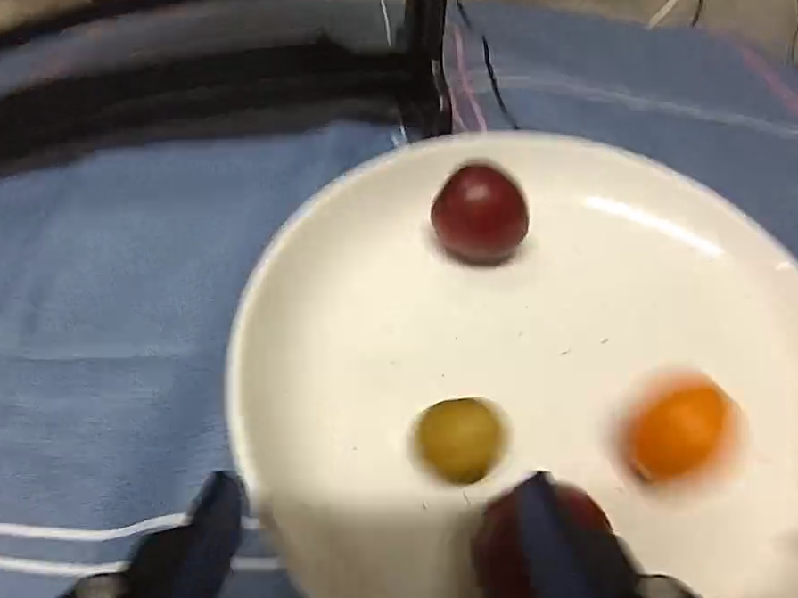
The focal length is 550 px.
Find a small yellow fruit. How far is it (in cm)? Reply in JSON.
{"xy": [459, 440], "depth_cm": 15.7}
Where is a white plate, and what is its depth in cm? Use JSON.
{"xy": [655, 314], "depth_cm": 22.0}
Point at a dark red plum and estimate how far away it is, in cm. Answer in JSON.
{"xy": [499, 554], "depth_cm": 12.6}
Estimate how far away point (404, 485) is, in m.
0.174
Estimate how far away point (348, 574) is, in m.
0.141
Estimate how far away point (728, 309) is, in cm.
21.9
